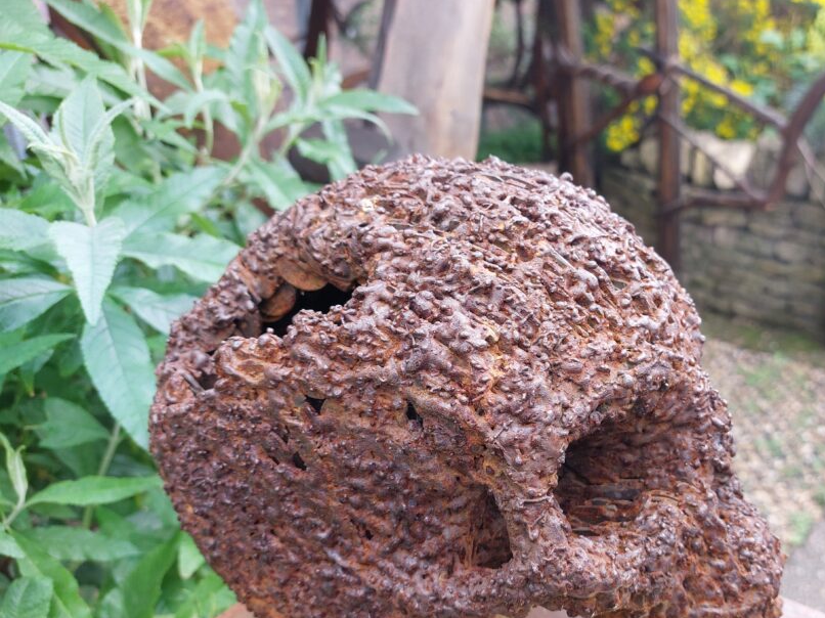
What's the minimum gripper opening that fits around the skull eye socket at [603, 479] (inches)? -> I'd put it at 2.3in.
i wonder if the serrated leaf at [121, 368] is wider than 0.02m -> Yep.
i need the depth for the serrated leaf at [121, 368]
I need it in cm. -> 62.9cm.
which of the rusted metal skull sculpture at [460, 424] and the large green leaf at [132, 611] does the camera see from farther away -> The large green leaf is further.
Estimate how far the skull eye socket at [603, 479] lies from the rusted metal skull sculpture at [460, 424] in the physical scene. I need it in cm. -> My estimate is 9.7cm.
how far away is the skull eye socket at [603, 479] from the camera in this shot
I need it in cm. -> Looks like 55.4cm.
